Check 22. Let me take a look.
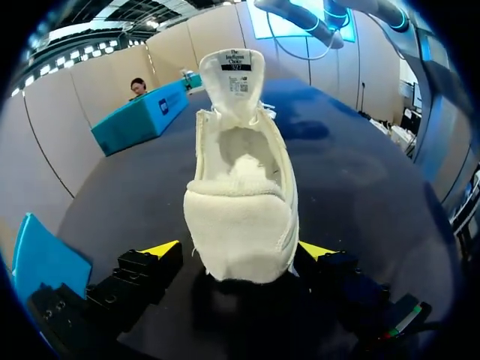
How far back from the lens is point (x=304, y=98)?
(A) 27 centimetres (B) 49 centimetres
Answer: B
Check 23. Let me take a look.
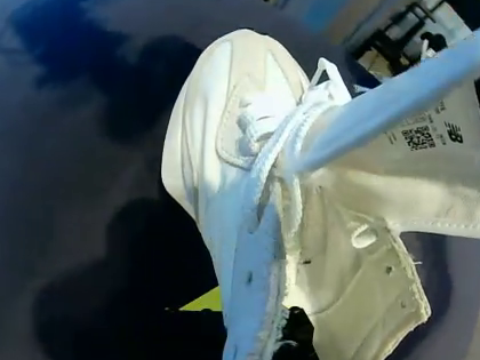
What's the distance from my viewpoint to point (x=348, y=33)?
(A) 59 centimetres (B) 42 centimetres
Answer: A
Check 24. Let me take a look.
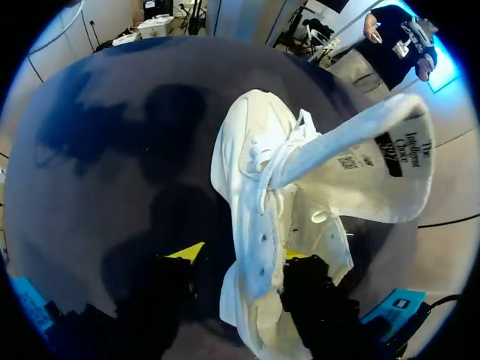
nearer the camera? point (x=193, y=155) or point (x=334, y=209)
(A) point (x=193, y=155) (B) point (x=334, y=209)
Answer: B
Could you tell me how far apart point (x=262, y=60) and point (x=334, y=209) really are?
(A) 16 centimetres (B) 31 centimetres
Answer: B
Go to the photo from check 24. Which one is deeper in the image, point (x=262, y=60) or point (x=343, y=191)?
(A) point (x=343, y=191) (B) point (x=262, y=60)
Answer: B
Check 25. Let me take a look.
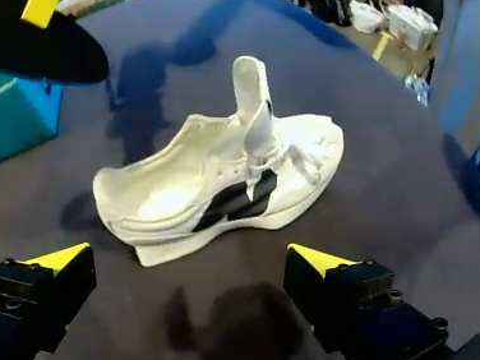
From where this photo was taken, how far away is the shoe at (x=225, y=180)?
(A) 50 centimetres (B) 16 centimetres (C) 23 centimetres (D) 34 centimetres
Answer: C
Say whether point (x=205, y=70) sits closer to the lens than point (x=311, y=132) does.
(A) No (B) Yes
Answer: A
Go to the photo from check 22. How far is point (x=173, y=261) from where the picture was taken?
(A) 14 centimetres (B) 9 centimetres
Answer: B
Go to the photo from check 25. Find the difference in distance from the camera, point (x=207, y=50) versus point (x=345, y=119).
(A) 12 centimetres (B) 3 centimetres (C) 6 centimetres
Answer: A
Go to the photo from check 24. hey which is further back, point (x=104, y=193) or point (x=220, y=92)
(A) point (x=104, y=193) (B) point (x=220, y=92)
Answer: B
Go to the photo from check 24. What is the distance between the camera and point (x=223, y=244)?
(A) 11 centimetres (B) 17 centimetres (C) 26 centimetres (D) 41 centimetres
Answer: B
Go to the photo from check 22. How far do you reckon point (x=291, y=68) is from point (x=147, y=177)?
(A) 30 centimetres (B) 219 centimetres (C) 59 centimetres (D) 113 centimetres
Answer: B
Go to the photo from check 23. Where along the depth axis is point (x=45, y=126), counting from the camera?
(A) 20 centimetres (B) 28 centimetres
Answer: A
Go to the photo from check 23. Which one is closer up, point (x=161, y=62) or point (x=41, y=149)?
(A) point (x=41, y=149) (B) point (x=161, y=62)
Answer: A
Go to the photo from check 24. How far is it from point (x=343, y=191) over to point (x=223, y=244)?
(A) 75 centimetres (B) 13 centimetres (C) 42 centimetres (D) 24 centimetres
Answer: B
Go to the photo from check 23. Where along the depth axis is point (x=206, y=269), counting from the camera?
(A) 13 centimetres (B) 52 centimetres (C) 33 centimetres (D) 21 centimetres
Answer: D
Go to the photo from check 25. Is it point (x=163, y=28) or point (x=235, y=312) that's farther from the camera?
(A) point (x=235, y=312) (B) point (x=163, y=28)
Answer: B
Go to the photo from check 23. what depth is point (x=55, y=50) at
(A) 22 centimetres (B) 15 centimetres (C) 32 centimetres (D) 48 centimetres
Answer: A
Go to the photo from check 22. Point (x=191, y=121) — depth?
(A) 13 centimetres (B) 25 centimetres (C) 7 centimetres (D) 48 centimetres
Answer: D
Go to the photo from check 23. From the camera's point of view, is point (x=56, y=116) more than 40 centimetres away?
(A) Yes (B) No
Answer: B
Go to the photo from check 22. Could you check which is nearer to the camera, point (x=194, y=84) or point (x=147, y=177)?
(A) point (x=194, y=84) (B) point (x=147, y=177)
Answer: B
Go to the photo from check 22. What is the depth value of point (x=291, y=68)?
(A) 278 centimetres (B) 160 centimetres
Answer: B
